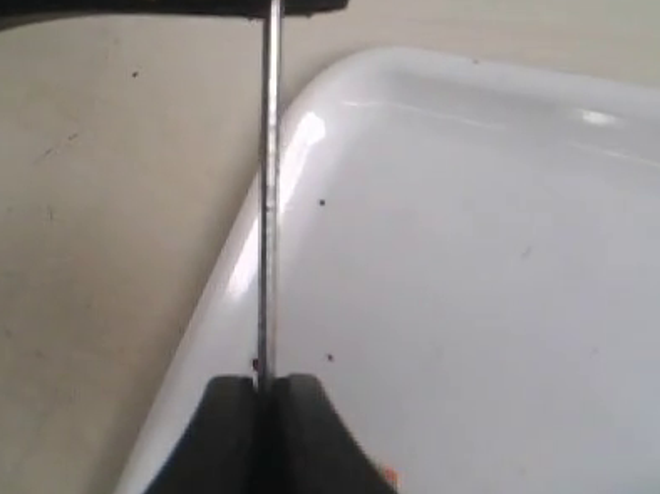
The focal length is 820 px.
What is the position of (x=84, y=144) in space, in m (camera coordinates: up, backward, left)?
(0.038, -0.297, 0.090)

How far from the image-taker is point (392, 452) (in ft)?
0.658

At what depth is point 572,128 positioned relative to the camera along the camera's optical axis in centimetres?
19.9

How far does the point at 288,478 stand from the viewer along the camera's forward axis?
0.291ft

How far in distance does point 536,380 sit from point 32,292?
0.182 m

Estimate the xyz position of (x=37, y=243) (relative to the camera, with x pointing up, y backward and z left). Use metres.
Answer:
(0.001, -0.295, 0.107)

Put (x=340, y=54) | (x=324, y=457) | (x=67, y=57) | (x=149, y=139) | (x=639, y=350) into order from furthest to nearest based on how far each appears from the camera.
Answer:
(x=67, y=57)
(x=149, y=139)
(x=340, y=54)
(x=639, y=350)
(x=324, y=457)

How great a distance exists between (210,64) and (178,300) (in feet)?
0.268

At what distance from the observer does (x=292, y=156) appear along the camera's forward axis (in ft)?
0.769

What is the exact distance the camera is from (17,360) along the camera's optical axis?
282 millimetres

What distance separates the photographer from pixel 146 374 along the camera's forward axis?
9.85 inches

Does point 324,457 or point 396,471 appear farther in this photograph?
point 396,471

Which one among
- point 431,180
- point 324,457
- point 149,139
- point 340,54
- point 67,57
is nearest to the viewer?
point 324,457

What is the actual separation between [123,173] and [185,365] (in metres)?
0.084

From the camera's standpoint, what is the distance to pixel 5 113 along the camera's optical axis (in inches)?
12.97

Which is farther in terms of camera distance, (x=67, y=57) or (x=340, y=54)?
(x=67, y=57)

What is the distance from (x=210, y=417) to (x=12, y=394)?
0.670 ft

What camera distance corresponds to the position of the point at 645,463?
17.4 centimetres

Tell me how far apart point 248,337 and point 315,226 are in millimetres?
36

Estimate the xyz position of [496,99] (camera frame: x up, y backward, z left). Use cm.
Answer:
(3.7, -20.9, -4.1)

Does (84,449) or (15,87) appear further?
(15,87)

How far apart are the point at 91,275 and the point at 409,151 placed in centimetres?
12.1

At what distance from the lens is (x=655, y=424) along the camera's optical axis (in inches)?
6.87
